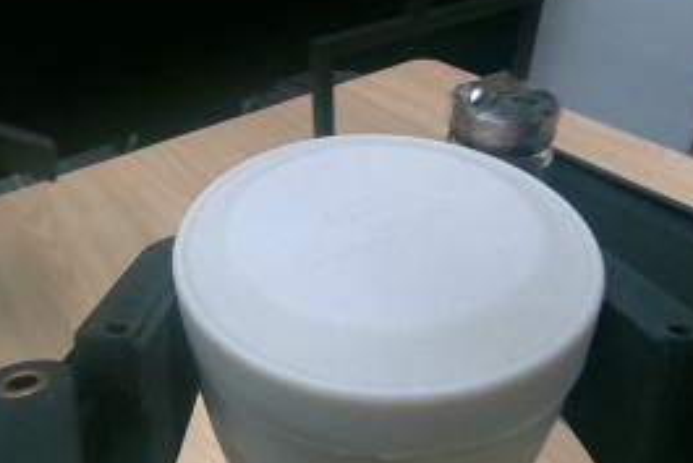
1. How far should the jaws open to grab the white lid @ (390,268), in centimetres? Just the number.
5.0
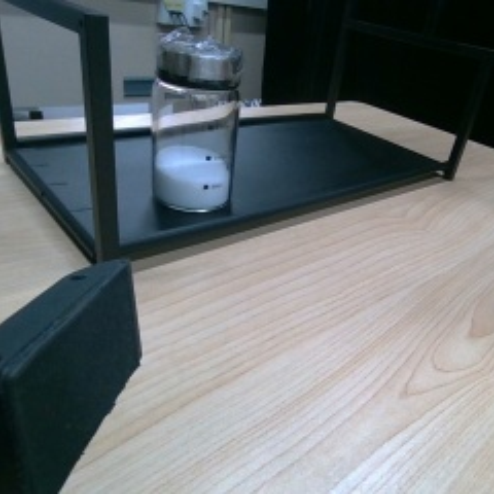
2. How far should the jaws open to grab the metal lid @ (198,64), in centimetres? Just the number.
3.0
